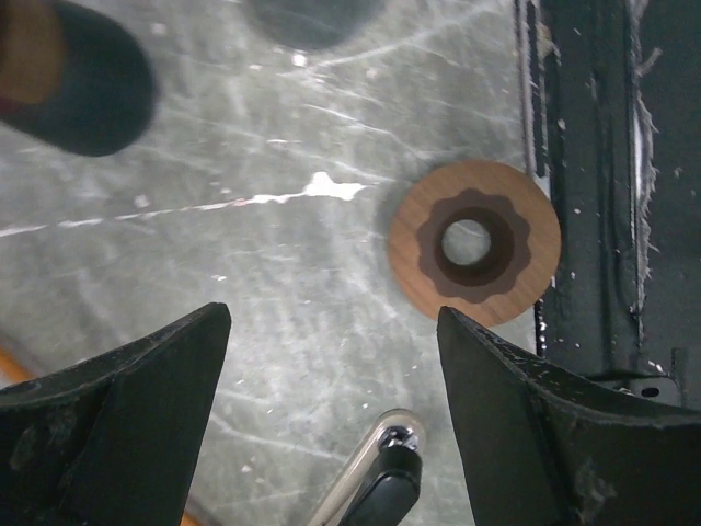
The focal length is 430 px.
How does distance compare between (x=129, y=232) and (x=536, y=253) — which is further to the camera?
(x=129, y=232)

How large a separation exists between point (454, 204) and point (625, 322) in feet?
0.46

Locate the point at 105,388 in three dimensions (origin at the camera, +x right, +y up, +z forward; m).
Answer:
(-0.045, -0.023, 0.079)

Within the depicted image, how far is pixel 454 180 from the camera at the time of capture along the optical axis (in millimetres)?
247

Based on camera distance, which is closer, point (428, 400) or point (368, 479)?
point (368, 479)

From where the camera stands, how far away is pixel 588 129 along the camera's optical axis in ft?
0.85

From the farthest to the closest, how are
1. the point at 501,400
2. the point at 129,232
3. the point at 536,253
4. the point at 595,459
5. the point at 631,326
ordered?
the point at 129,232, the point at 631,326, the point at 536,253, the point at 501,400, the point at 595,459

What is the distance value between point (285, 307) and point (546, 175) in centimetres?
18.9

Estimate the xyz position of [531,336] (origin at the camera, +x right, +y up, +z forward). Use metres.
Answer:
(0.120, -0.047, 0.283)

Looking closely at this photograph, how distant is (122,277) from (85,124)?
10.5 cm

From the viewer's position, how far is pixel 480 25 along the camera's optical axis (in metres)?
0.26

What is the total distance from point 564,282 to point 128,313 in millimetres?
299

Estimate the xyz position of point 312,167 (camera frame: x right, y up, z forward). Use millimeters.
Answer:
(-24, 64, 279)

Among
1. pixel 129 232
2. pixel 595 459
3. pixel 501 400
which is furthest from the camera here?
pixel 129 232

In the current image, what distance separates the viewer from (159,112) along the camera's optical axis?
28.3 centimetres

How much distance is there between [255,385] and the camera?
304 millimetres

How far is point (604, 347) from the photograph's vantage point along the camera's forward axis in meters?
0.28

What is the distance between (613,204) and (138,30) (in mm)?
323

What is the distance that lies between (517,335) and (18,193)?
36.0 cm

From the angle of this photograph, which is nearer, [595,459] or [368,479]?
[595,459]

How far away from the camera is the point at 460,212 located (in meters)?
0.25

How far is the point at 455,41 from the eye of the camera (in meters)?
0.26

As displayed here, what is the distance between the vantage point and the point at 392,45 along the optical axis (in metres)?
0.27
